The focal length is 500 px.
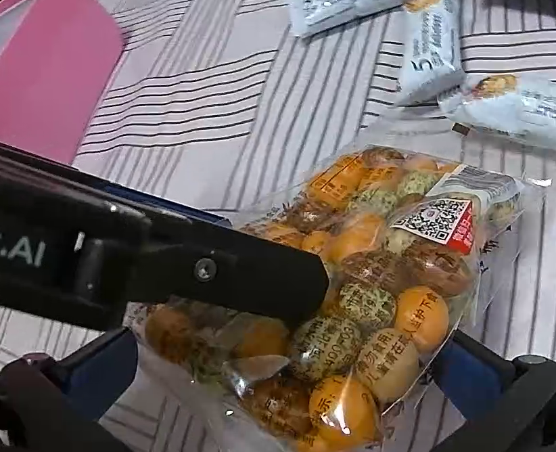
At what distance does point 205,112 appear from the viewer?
1.145ft

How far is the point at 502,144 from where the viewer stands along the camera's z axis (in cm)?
22.4

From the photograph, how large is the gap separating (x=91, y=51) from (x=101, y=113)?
0.217ft

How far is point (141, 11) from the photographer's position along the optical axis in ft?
1.62

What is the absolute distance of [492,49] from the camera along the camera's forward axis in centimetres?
25.5

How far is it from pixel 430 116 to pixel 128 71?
0.30 metres

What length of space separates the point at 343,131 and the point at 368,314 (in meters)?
0.17

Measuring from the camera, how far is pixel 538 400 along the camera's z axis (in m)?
0.07

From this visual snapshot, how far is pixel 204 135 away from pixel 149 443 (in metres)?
0.20

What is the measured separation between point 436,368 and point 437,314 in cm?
1.4

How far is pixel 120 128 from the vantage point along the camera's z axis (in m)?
0.40

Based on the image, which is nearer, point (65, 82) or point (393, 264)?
point (393, 264)

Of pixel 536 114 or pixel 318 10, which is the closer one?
pixel 536 114

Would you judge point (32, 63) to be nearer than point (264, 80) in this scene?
No

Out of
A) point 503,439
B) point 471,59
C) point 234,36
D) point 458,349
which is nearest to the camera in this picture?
point 503,439

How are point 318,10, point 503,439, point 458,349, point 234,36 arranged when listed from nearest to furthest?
1. point 503,439
2. point 458,349
3. point 318,10
4. point 234,36

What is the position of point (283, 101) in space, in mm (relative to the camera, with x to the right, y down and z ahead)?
(3, -77, 314)

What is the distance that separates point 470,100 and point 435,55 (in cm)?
4.2

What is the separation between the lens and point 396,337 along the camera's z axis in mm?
119

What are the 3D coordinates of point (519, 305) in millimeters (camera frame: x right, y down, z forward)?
(95, 32, 186)

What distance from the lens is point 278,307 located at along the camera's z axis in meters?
0.12

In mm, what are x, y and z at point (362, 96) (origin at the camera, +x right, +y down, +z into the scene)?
(48, -73, 285)

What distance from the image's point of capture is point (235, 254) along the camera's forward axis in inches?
4.39
